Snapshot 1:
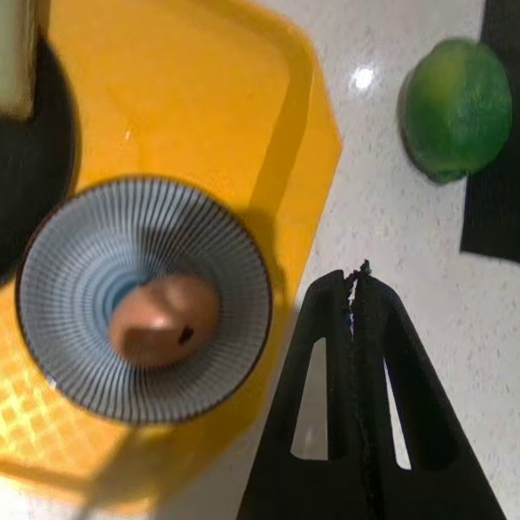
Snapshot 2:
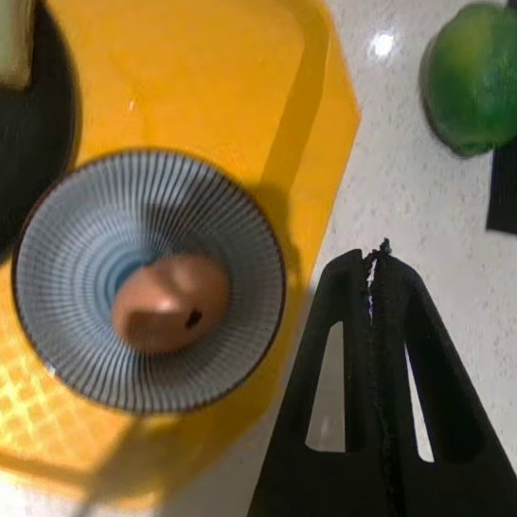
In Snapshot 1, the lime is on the right.
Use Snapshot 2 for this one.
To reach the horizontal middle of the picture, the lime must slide left.
